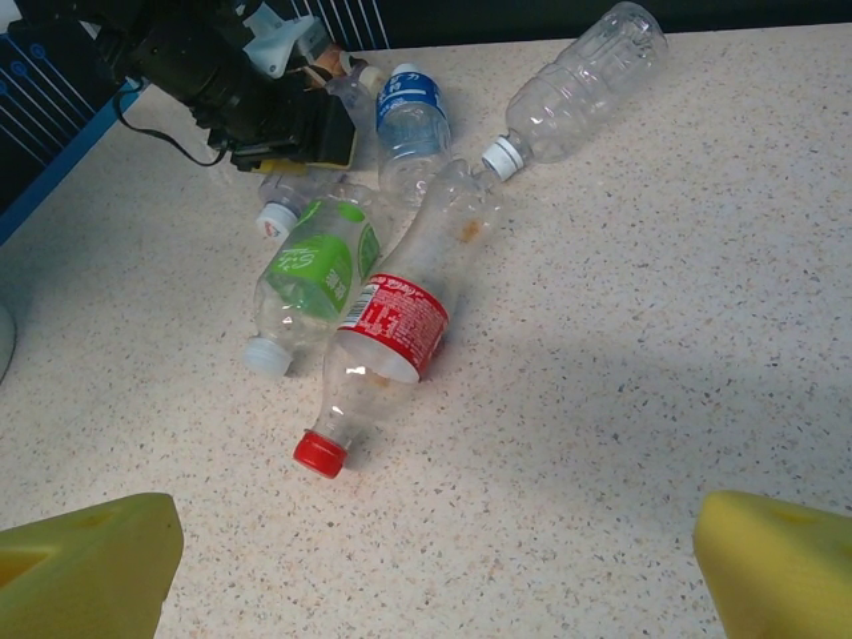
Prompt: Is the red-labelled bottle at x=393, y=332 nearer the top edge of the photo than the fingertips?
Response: Yes

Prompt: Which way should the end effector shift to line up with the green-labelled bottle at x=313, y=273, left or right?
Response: Left

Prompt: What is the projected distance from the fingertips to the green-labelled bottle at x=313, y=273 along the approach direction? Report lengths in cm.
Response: About 27.8 centimeters

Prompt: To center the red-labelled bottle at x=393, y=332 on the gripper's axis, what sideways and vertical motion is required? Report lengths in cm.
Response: Left by 2.3 centimeters; down by 7.2 centimeters

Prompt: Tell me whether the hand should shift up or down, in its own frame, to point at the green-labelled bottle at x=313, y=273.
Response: Down

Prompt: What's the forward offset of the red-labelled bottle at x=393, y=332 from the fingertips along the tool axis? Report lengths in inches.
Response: About 8.5 inches

